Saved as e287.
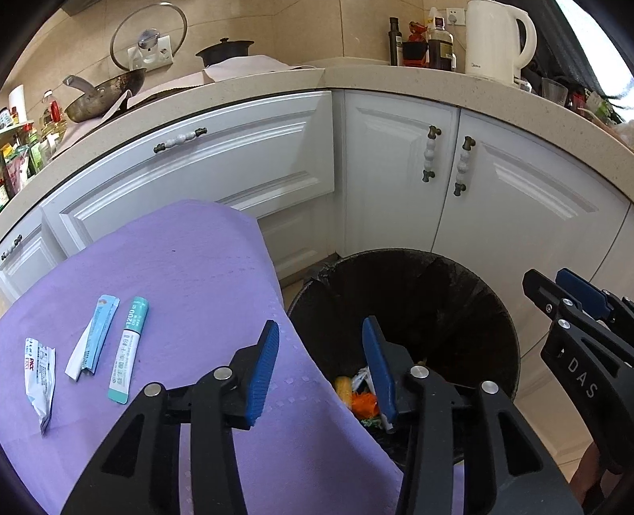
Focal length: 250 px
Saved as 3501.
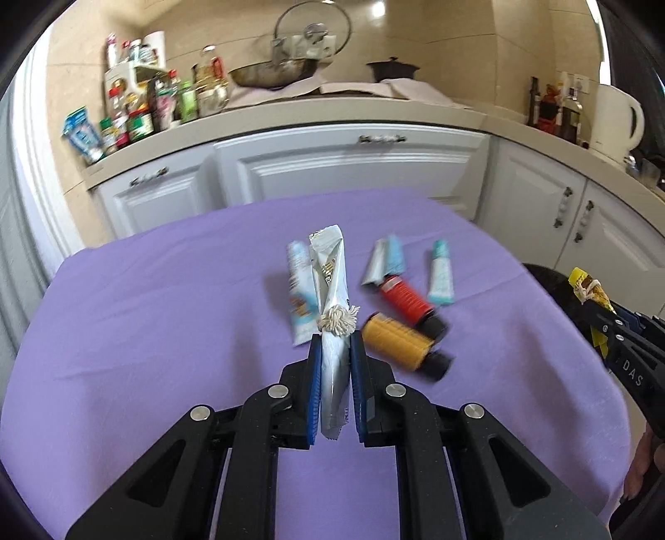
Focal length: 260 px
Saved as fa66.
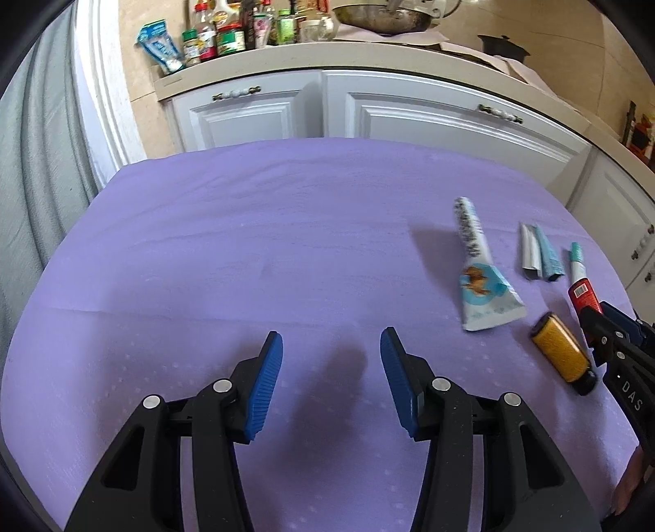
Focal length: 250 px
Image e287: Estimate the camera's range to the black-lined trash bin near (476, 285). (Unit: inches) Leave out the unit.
11
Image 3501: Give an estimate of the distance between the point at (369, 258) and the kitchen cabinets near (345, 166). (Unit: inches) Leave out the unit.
15
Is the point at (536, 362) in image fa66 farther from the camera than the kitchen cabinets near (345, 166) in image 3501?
No
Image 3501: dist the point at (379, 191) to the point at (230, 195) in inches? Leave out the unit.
14
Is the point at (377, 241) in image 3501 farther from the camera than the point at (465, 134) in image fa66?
No
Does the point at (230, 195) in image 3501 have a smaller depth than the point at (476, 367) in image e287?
No
